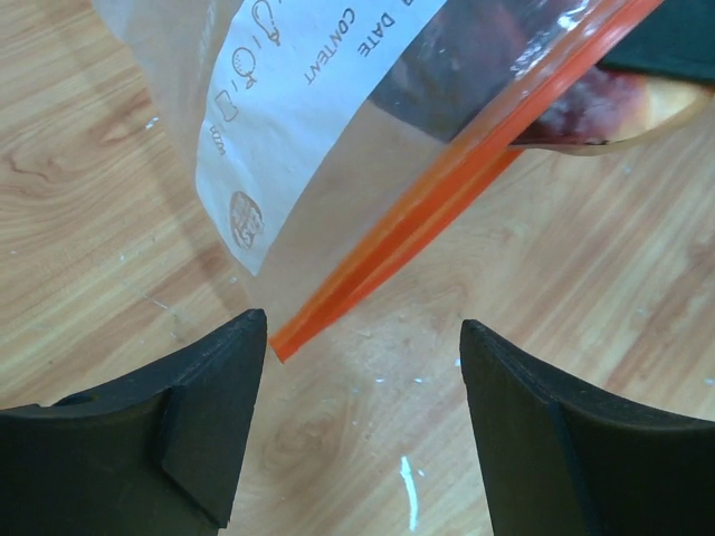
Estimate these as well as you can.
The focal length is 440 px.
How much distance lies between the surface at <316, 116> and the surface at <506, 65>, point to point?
5.6 centimetres
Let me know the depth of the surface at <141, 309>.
21.6 centimetres
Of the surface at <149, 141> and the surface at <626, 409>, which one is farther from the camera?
the surface at <149, 141>
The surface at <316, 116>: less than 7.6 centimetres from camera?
no
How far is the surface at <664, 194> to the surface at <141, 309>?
34.3 centimetres
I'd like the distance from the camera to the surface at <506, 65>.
10.8 centimetres
